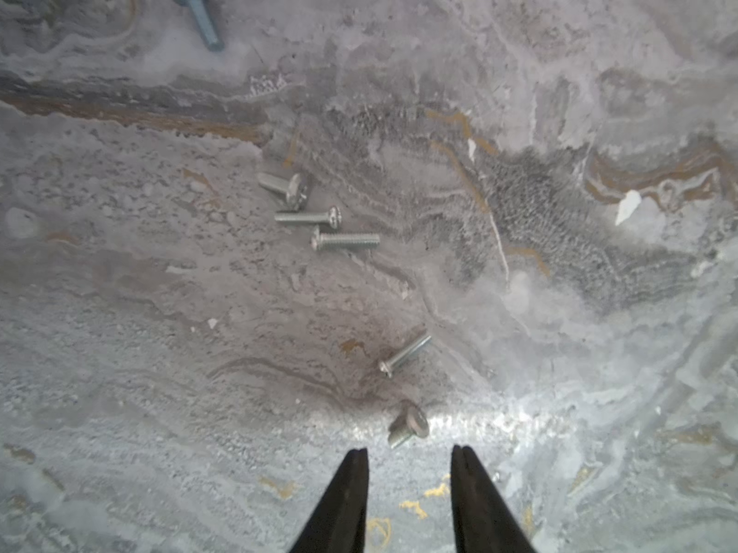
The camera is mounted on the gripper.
The horizontal and vertical correction to target the pinched screw at (332, 217) is 3 centimetres left and 6 centimetres up.
